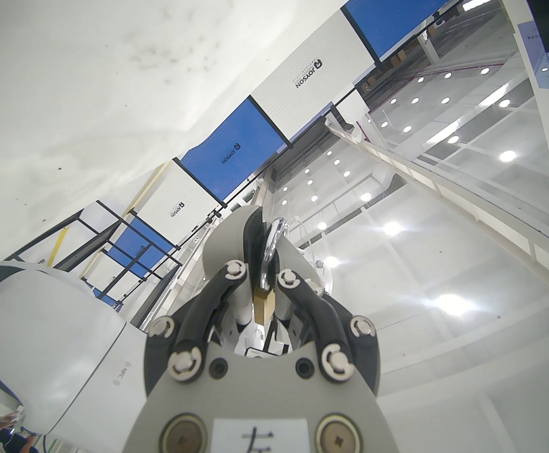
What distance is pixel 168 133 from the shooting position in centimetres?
27.1

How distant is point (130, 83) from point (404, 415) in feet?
23.98

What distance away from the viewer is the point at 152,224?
13.313ft

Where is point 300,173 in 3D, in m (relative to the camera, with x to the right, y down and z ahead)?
(1.750, -2.727, 10.682)

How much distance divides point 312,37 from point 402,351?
24.016 feet

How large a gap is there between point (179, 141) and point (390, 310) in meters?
7.72

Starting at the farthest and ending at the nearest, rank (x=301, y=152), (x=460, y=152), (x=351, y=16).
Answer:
(x=301, y=152), (x=460, y=152), (x=351, y=16)

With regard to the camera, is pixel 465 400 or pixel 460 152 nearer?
pixel 465 400

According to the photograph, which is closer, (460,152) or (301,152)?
(460,152)

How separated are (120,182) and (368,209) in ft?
30.41

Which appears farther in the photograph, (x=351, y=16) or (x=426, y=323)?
(x=426, y=323)

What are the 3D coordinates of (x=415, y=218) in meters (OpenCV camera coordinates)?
(5.419, -0.266, 7.312)

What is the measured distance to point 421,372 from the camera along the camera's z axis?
16.117ft

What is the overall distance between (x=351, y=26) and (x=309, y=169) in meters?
8.51

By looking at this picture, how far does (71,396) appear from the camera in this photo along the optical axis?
279 millimetres

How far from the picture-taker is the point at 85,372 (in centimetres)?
30.2

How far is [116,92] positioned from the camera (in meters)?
0.12

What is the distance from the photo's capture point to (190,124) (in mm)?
316

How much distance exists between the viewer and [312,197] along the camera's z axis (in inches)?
388.53

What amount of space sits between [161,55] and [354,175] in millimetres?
10365

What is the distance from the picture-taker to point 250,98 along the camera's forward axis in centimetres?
263.7

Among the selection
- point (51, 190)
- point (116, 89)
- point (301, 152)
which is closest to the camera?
point (116, 89)

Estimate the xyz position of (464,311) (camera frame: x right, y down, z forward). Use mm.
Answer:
(5198, 2234, 5027)
